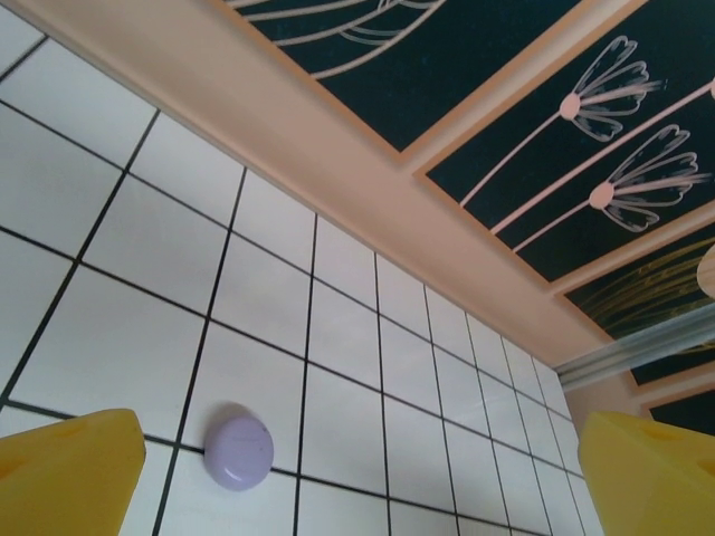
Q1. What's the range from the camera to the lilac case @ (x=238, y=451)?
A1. 29.3 centimeters

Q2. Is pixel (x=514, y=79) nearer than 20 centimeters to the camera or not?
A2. Nope

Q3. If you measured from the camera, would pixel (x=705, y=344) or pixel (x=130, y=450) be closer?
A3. Pixel (x=130, y=450)

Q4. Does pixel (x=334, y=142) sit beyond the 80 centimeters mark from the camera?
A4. Nope

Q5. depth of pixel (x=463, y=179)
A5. 54.1 centimeters

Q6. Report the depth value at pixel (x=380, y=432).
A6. 42.5 centimeters

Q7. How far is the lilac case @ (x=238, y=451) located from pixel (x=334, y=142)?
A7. 34.2 centimeters

